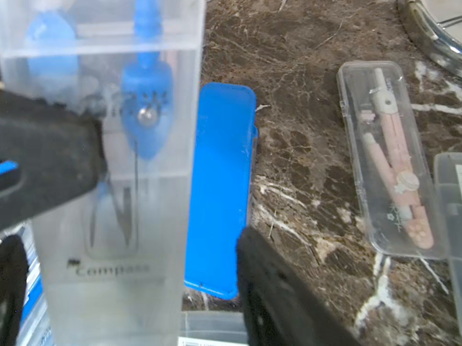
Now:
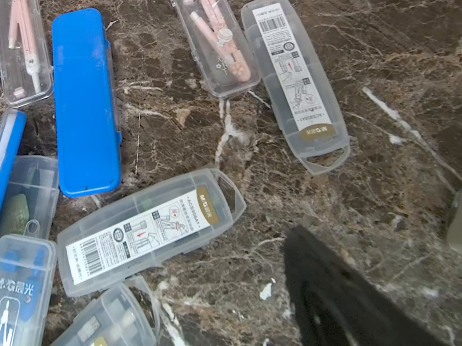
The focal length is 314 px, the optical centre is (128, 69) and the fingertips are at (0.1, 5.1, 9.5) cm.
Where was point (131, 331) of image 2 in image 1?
out of view
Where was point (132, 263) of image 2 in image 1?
out of view
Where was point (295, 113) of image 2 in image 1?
out of view
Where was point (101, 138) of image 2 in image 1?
[228, 237]
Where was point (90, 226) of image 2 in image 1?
[196, 329]
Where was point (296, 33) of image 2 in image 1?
out of view
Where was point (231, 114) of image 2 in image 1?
[390, 276]
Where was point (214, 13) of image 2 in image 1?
[398, 147]
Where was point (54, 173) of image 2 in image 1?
[179, 257]
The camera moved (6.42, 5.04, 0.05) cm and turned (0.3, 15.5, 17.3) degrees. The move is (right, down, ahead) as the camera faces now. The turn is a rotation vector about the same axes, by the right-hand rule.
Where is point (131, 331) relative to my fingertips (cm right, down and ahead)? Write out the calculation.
In image 1: out of view, so can't triangulate
Depth by eye ≈ 20.7 cm
Right of the camera ≈ 0.1 cm
Down from the camera ≈ 16.2 cm
Offset = (right, down, depth) - fingertips = (0.1, 16.2, 20.7) - (0.1, 5.1, 9.5) = (0.0, 11.1, 11.2) cm
Would the fingertips close on that exact spot? no
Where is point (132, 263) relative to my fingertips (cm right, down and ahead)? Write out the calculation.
In image 1: out of view, so can't triangulate
Depth by eye ≈ 21.8 cm
Right of the camera ≈ 0.3 cm
Down from the camera ≈ 12.6 cm
Offset = (right, down, depth) - fingertips = (0.3, 12.6, 21.8) - (0.1, 5.1, 9.5) = (0.2, 7.5, 12.3) cm
Would the fingertips close on that exact spot? no
